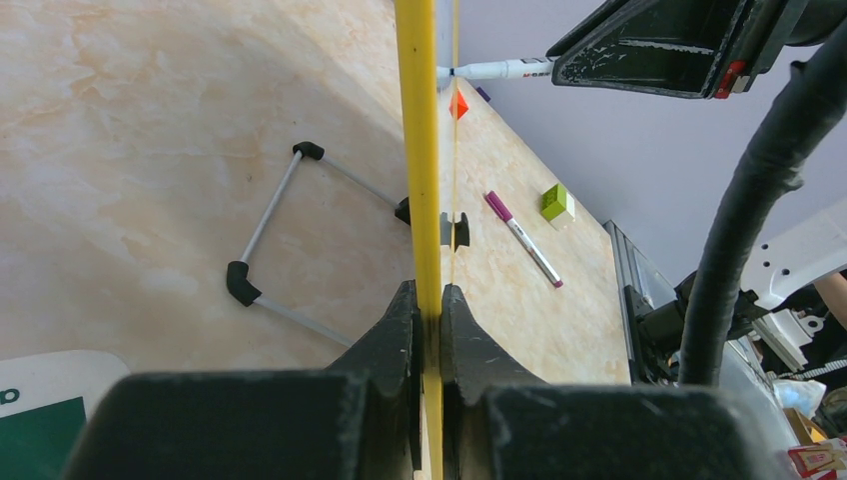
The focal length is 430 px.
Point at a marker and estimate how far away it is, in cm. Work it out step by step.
Location: (492, 199)
Edges: (488, 194), (560, 286)
Apparent size = sqrt((560 - 488)^2 + (286 - 194)^2) = 117 px
Physical size: about 14.1 cm
Distance = focal length * physical size / apparent size = 430 * 14.1 / 117 = 51.8 cm
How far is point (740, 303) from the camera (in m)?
0.506
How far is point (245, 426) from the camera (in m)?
0.035
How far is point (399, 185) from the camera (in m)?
0.407
